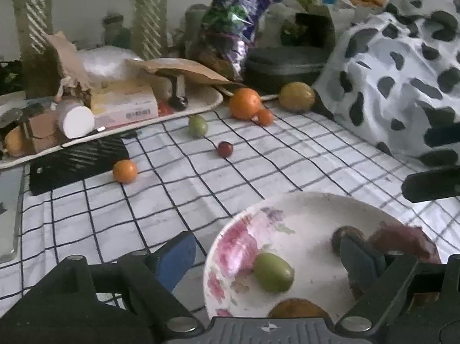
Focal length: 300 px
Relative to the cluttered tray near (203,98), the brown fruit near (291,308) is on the right in the image.
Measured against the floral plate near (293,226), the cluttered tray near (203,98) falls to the left in the image.
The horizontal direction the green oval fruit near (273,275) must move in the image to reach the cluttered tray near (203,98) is left.
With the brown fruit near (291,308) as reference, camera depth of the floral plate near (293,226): farther.
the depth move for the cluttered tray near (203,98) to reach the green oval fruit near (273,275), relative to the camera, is closer
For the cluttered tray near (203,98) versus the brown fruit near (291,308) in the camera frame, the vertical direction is up.
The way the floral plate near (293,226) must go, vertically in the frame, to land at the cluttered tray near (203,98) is up.
